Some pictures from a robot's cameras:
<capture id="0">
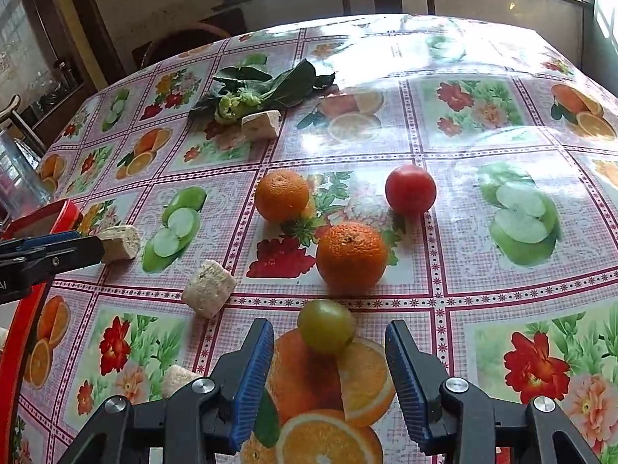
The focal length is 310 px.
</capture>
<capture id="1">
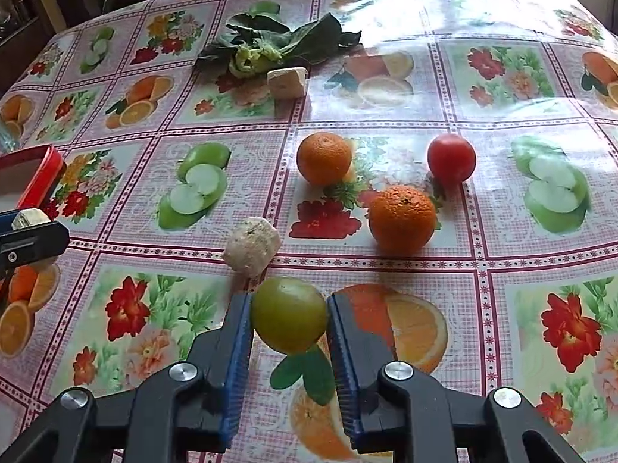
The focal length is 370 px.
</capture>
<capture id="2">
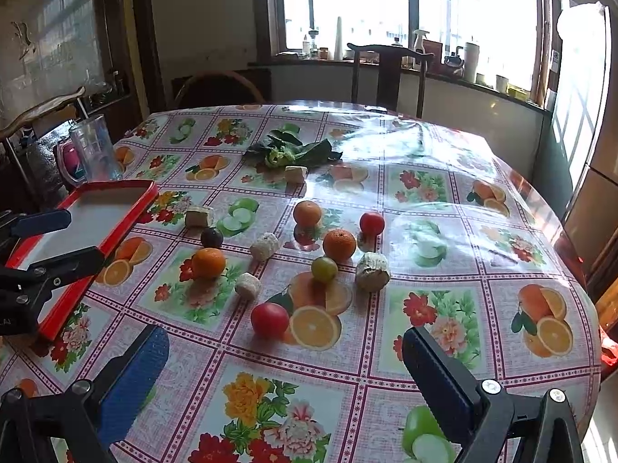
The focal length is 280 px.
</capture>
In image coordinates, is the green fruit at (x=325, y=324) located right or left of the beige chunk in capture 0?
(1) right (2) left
1
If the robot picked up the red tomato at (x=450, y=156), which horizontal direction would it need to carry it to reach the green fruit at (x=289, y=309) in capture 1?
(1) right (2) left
2
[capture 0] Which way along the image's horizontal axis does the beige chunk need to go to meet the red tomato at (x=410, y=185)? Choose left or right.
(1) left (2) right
2
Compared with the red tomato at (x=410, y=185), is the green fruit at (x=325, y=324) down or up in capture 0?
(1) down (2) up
1
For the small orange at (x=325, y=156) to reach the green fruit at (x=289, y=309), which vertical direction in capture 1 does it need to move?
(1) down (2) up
1
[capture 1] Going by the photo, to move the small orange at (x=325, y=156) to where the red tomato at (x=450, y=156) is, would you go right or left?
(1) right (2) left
1
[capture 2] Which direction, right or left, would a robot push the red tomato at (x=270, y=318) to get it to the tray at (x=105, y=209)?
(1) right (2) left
2
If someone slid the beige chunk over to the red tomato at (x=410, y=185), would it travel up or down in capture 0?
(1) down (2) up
2
